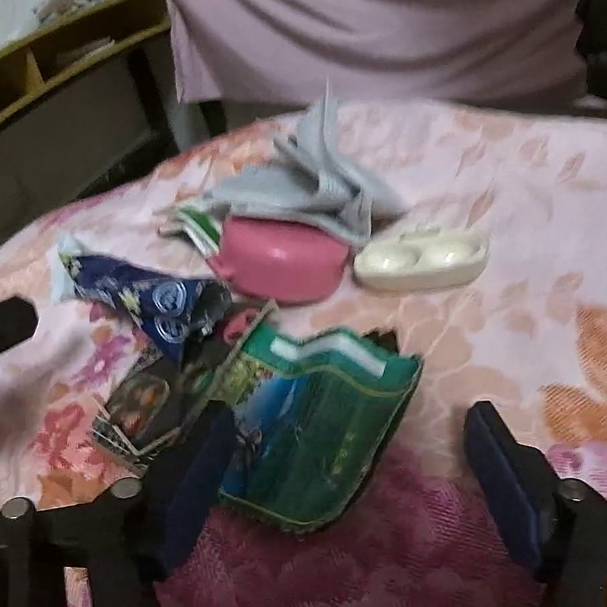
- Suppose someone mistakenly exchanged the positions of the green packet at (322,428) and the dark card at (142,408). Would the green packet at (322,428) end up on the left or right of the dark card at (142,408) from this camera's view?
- left
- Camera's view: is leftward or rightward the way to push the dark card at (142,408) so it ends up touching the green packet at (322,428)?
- rightward
